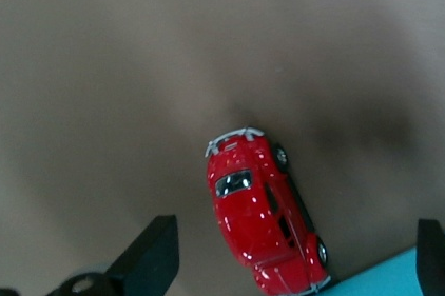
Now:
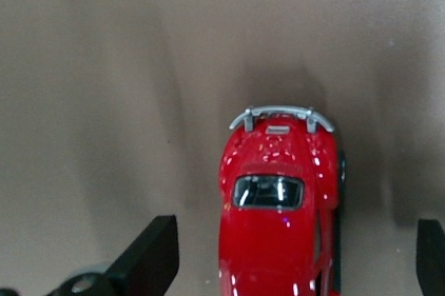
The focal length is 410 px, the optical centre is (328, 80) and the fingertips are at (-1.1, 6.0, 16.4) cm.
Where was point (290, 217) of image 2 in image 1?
[251, 193]
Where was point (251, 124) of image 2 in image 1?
[216, 149]
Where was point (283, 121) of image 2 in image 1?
[232, 140]
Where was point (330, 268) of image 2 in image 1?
[290, 212]
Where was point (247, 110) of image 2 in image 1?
[211, 141]
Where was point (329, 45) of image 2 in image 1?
[244, 85]
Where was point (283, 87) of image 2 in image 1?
[228, 119]
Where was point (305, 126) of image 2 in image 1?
[245, 138]
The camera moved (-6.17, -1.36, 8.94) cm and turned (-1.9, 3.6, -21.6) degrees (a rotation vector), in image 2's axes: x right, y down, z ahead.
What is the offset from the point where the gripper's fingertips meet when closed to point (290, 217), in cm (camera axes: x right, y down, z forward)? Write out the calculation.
In image 1: (251, 193)
Lens distortion: small
Without the rotation = (251, 193) rotated by (1.9, -3.6, 21.6) degrees = (191, 139)
Parallax in x = 191 - 290 = -99 px
Pixels from centre = 191 - 328 = -137 px
Depth = (focal length × move right - pixels from centre × move ahead) / parallax = (410 × (-6.17) - (-137) × 8.94) / (-99) = (-2529.7 - (-1224.78)) / (-99) = -1304.92 / (-99) = 13.2 cm
Right of the camera = (x - centre x) × depth / focal length = (290 - 328) × 13.2 / 410 = -1.2 cm
Down from the camera = (y - centre y) × depth / focal length = (217 - 80) × 13.2 / 410 = 4.4 cm
Offset = (right, down, depth) - fingertips = (-1.2, 4.4, 13.2) - (-1.1, 6.0, 16.4) = (-0.1, -1.6, -3.2) cm
Between the fingers? no
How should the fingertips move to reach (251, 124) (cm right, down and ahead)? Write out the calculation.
In image 1: (216, 149)
Lens distortion: small
Without the rotation = (216, 149) rotated by (1.9, -3.6, 21.6) degrees = (173, 85)
Parallax in x = 173 - 251 = -78 px
Pixels from centre = 173 - 328 = -155 px
Depth = (focal length × move right - pixels from centre × move ahead) / parallax = (410 × (-6.17) - (-155) × 8.94) / (-78) = (-2529.7 - (-1385.7)) / (-78) = -1144 / (-78) = 14.7 cm
Right of the camera = (x - centre x) × depth / focal length = (251 - 328) × 14.7 / 410 = -2.8 cm
Down from the camera = (y - centre y) × depth / focal length = (124 - 80) × 14.7 / 410 = 1.6 cm
Offset = (right, down, depth) - fingertips = (-2.8, 1.6, 14.7) - (-1.1, 6.0, 16.4) = (-1.7, -4.4, -1.7) cm
Between the fingers? no
